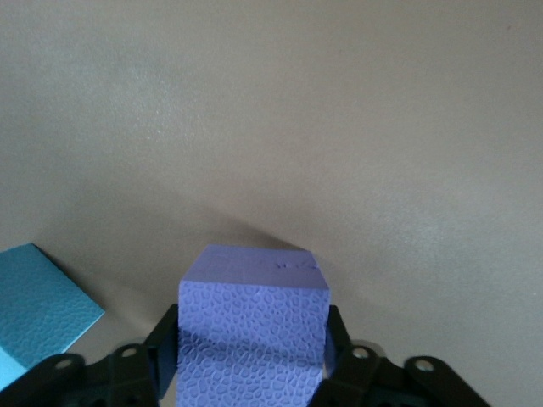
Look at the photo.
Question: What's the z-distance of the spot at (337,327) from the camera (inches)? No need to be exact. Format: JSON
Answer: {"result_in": 5}

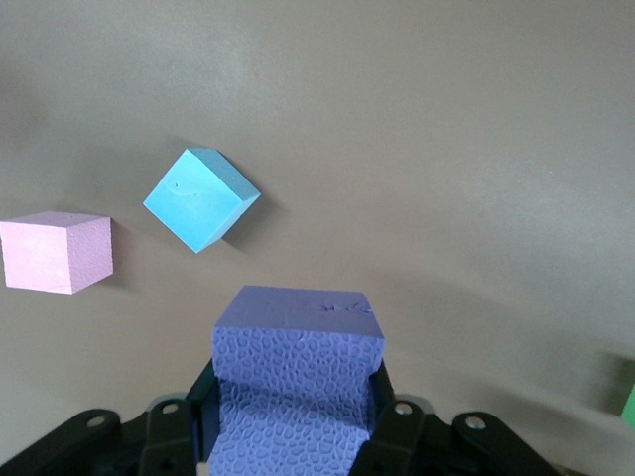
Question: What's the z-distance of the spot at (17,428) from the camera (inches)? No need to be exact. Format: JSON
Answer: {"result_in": 18}

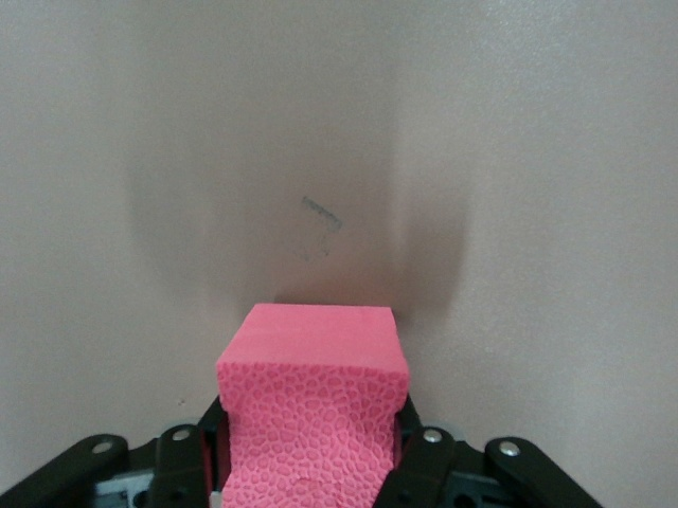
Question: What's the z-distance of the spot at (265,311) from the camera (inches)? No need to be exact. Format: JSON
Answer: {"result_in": 7}

